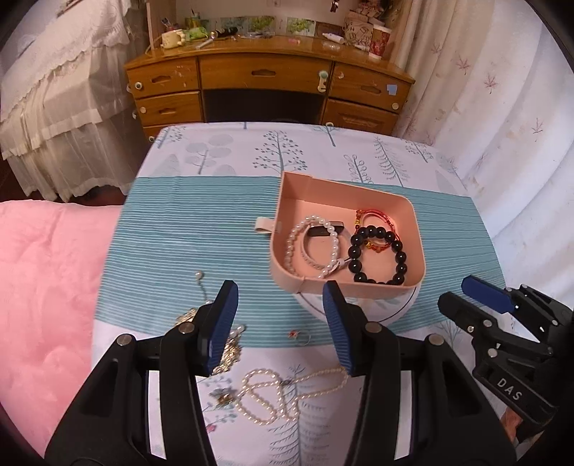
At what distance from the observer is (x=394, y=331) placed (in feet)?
0.692

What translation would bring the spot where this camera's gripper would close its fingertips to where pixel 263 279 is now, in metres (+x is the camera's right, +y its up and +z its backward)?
(-0.020, -0.025, -0.108)

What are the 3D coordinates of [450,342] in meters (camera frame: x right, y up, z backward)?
(0.226, -0.158, -0.198)

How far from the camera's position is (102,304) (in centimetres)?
19.3

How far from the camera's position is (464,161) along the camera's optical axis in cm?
48.7

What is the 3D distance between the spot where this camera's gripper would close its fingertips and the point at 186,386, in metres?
0.089

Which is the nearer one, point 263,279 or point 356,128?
point 263,279

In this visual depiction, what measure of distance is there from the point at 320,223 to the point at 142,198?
26.0 centimetres

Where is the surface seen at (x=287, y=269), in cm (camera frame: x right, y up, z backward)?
(0.7, -4.9, -24.0)

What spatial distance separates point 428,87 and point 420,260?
77.4 cm

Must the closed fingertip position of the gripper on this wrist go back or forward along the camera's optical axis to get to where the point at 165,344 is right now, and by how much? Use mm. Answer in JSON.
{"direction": "back", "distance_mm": 67}

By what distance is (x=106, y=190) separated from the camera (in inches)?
40.10

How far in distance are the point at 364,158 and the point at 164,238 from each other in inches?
13.84

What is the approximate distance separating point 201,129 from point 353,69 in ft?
2.084

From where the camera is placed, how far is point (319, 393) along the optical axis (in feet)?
0.563

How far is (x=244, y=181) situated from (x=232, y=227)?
80 millimetres

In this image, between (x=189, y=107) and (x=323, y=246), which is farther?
(x=189, y=107)

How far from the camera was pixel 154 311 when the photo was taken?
0.203 m

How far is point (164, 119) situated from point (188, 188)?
77.9 cm

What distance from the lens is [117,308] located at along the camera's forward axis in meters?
0.196

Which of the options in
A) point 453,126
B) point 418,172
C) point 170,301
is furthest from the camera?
point 453,126

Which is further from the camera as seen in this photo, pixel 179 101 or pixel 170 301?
pixel 179 101

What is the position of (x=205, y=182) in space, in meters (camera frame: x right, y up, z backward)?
(-0.113, 0.063, -0.309)

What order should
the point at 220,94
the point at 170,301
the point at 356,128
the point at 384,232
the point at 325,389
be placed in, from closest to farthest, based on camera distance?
the point at 325,389 < the point at 170,301 < the point at 384,232 < the point at 220,94 < the point at 356,128

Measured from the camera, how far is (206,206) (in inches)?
11.22

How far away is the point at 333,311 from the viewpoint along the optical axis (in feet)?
0.313

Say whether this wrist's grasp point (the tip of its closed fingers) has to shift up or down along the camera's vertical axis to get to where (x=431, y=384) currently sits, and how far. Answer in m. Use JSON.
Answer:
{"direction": "down", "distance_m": 0.017}
